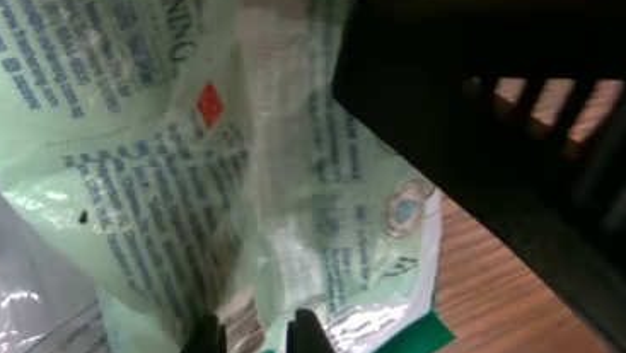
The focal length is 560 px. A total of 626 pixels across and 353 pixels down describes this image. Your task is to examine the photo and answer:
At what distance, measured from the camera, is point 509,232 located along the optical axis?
0.257ft

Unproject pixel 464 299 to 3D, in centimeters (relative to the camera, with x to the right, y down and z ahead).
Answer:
(6.0, 4.9, 23.0)

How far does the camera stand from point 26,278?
0.094 meters

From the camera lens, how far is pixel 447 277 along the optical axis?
213mm

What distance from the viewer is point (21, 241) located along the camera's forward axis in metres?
0.089

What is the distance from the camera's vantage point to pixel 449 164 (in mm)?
78

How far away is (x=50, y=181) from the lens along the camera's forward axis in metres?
0.076

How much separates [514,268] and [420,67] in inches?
7.48

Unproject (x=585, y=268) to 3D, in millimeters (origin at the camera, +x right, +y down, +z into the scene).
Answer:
(35, 12, 75)

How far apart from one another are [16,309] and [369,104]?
7.5 centimetres

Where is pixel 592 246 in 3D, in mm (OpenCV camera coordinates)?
(35, 9, 73)

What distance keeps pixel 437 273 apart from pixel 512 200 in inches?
5.33

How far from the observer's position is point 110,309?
0.091 meters

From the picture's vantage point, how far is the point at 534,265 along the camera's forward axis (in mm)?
79

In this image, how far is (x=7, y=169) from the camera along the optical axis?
0.074 metres

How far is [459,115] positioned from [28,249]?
72 millimetres
